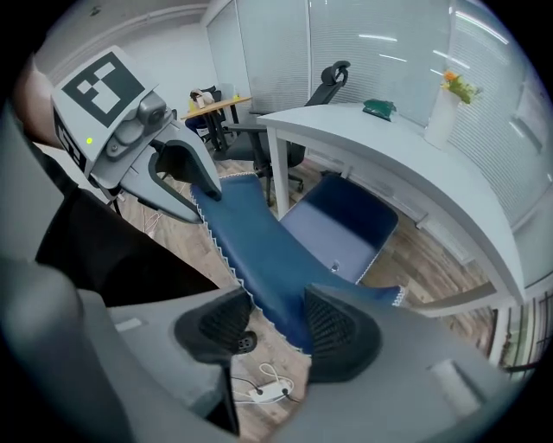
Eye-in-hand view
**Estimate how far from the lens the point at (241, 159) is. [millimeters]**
897 millimeters

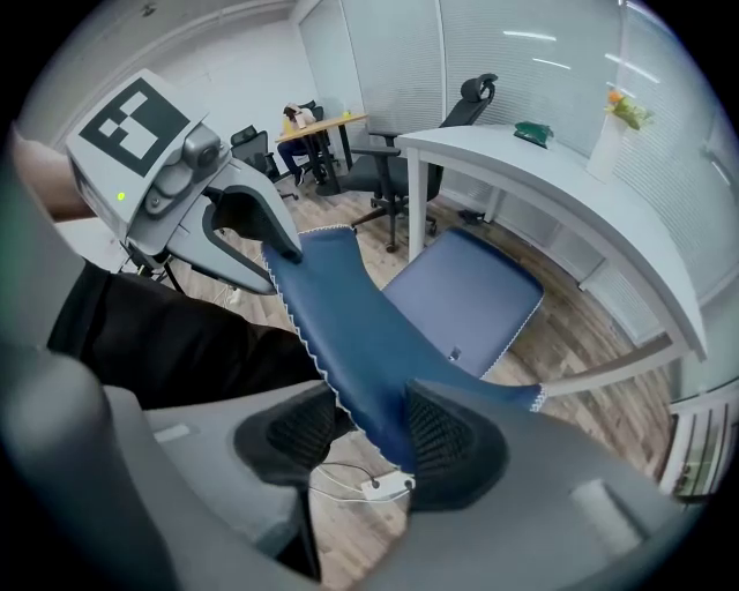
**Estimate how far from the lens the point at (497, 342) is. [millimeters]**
398 millimeters

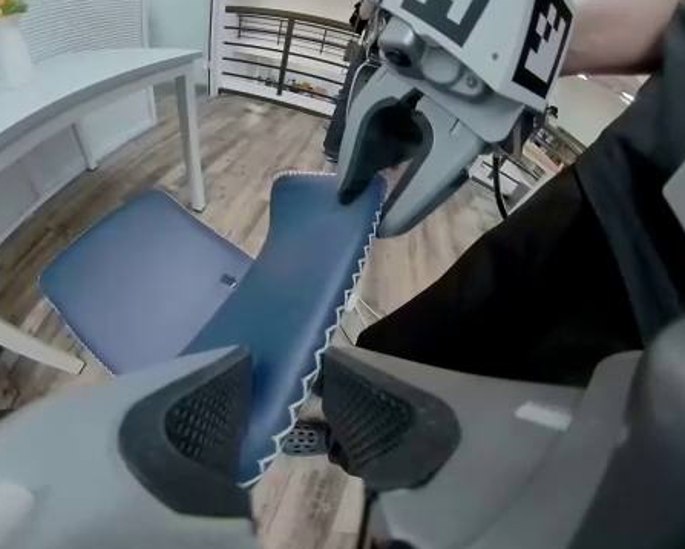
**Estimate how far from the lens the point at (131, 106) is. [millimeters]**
929 millimeters

